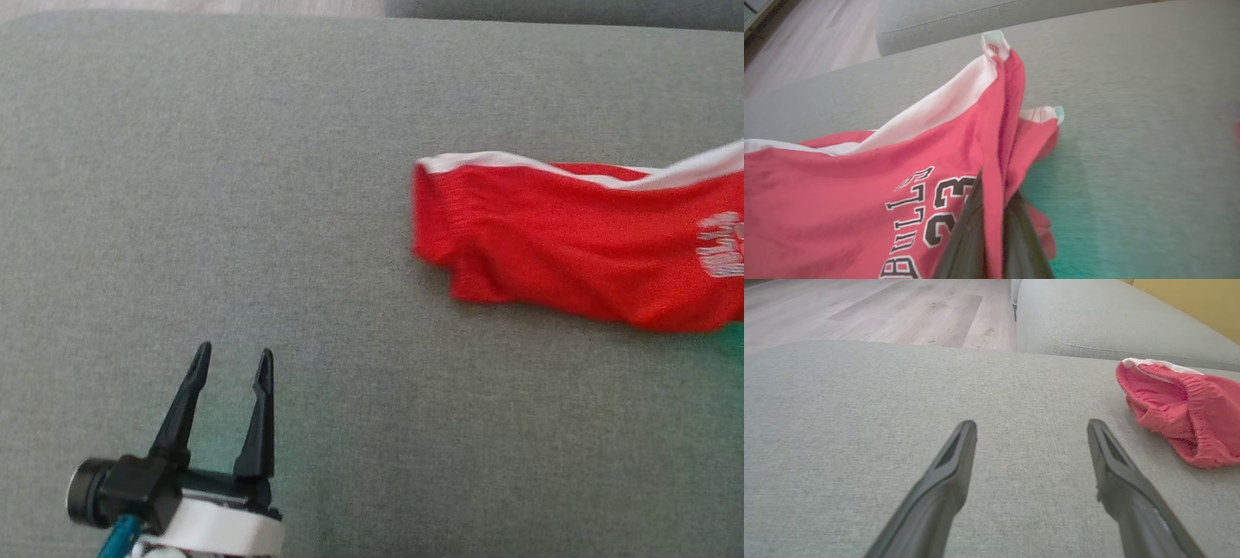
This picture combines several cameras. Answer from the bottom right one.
How far away does the yellow-backed sofa at x=1238, y=283 sit from the point where this was shot? I need it in inches. Round it.
28 in

70 in — is the spot at x=936, y=279 closer than that to the camera? Write 1 for yes and 0 for no.
0

Camera distance of the spot at x=1047, y=388? I need it in inches. Round it.
12 in

Measure the yellow-backed sofa at x=1238, y=283 to the spot at x=1047, y=388, straight line. I need it in inches. Round it.
34 in

